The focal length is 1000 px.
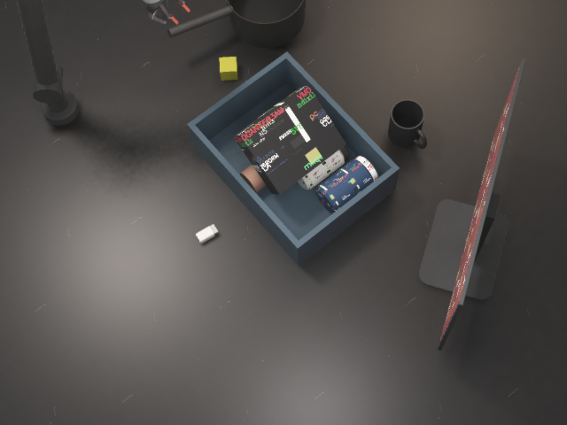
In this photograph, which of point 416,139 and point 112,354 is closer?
point 112,354

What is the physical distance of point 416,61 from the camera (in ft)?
8.167

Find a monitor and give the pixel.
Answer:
(456, 229)

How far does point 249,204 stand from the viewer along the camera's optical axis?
2299 millimetres

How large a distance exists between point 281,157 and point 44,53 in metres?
0.566

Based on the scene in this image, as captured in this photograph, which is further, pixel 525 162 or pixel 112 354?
pixel 525 162

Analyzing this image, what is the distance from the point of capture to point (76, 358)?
2225 millimetres

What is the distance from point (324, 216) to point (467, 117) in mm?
436

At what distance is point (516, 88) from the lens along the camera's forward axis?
198.4 centimetres

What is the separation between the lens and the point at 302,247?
2.201m

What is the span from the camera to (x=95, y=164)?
240.5 cm

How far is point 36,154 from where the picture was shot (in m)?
2.419

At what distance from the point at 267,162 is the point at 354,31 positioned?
20.20 inches

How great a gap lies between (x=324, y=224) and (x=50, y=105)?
2.415ft

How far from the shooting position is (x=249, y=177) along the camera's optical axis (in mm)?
2312

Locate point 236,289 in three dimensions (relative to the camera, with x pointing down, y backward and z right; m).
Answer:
(0.175, -2.277, -0.106)

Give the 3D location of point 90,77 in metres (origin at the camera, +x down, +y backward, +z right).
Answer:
(-0.339, -2.497, -0.483)

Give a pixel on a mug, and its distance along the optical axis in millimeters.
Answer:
(407, 124), 2419 millimeters
